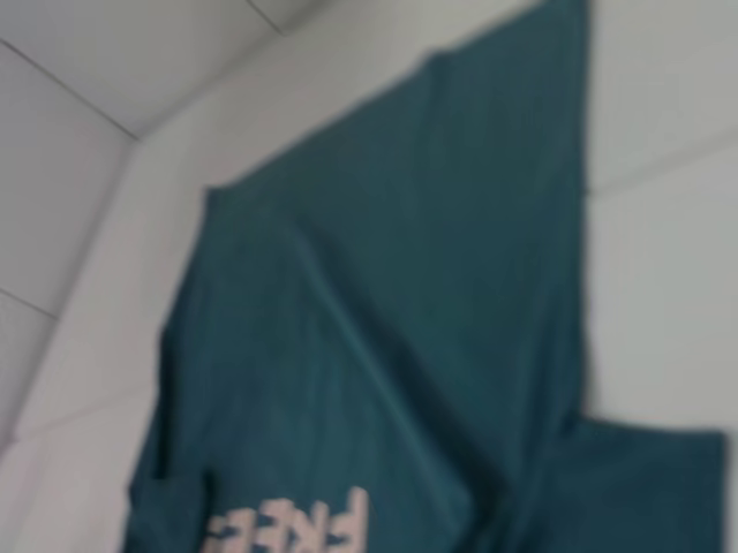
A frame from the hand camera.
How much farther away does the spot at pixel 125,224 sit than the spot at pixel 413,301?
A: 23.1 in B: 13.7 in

A

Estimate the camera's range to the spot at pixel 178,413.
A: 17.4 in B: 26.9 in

B

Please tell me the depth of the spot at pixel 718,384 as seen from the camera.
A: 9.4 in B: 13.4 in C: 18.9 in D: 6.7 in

B

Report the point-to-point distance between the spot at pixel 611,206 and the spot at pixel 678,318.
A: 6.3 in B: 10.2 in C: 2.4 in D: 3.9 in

D

